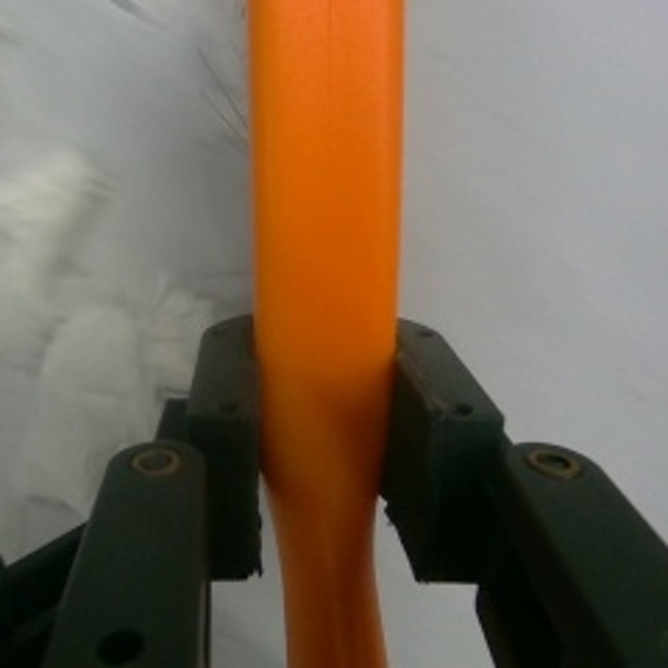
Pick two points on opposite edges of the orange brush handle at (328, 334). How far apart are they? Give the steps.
Actual span ≈ 2.0 cm
Endpoints: (257, 334), (393, 334)
Span in the image = 393 − 257 = 136 px
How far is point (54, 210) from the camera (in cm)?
15.4
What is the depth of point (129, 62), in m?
0.165
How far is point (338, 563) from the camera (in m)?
0.095
